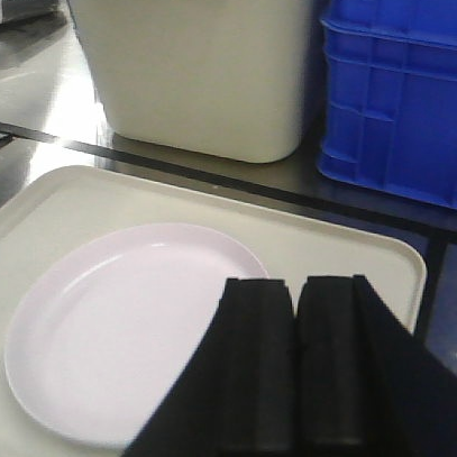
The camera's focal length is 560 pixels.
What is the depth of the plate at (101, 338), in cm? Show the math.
True size ≈ 17.7 cm
Endpoints: (35, 419), (195, 225)
Size in the image = sqrt((195 - 35)^2 + (419 - 225)^2) = 251 px
Depth = focal length * true size / size in the image = 560 * 17.7 / 251 = 39.5 cm
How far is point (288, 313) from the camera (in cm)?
10.0
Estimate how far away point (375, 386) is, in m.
0.08
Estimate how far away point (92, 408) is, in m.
0.35
